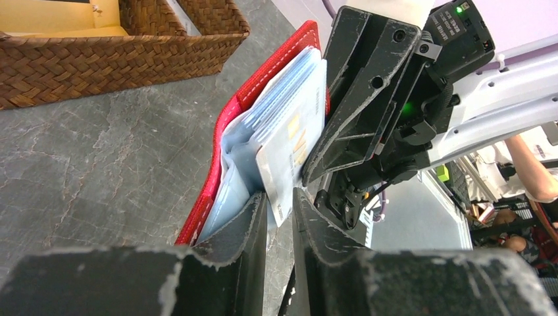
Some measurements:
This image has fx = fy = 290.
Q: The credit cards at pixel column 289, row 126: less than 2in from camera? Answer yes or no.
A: No.
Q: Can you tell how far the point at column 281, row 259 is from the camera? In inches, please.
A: Approx. 13.4in.
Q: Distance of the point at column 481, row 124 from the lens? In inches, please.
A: Approx. 14.5in.
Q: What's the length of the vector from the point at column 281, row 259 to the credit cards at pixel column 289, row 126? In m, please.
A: Approx. 0.254m.
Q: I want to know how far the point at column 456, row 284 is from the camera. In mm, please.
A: Approx. 31mm.
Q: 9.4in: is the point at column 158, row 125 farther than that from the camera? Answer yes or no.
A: Yes.
